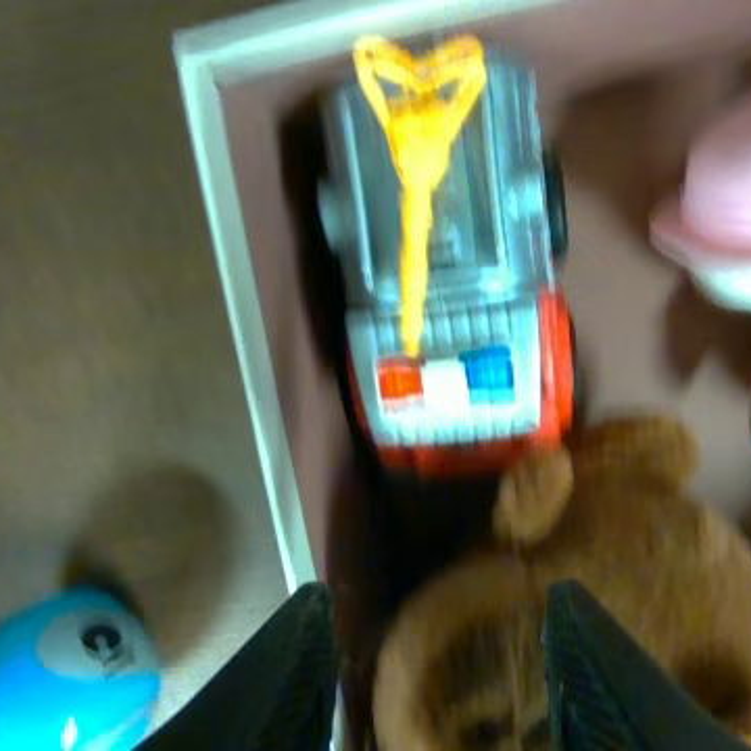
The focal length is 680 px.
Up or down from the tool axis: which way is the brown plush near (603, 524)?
down

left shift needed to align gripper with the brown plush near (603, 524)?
no

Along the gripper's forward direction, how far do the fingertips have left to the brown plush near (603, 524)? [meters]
0.05 m

